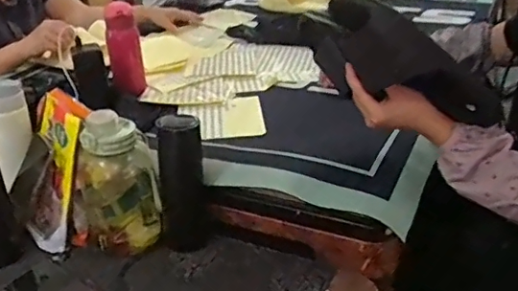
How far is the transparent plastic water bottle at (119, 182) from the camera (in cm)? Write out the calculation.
Edge pixels: (103, 109), (132, 254)
Actual size ≈ 22.3 cm
Size in the image = √((132 - 103)² + (254 - 109)²) = 148 px
Focal length ≈ 540 px
Distance = focal length · actual size / size in the image = 540 · 22.3 / 148 = 81.4 cm
